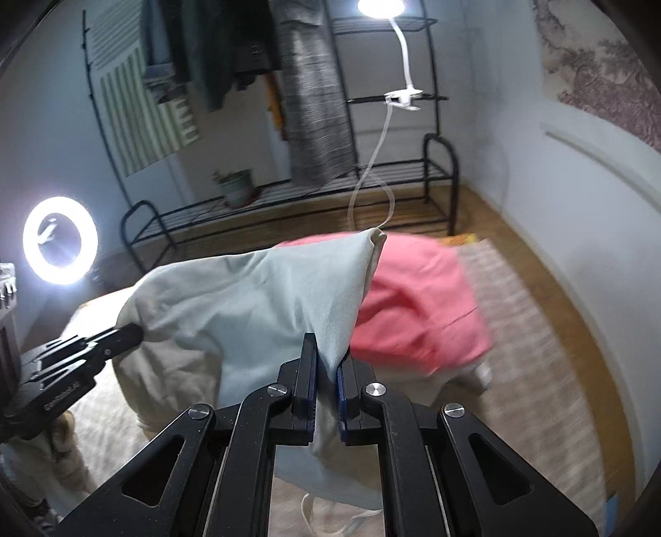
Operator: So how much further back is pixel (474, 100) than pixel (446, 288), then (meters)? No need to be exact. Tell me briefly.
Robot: Around 0.7 metres, I think.
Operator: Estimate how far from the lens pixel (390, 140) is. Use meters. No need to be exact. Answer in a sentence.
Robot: I'd say 1.2 metres.
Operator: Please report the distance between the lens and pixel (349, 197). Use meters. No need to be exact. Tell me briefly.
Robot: Close to 1.4 metres.
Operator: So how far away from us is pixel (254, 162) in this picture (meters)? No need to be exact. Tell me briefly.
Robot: Approximately 1.3 metres.
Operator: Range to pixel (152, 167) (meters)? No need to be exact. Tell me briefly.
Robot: 1.2 metres.
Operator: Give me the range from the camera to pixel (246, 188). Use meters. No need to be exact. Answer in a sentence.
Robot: I'd say 0.9 metres.
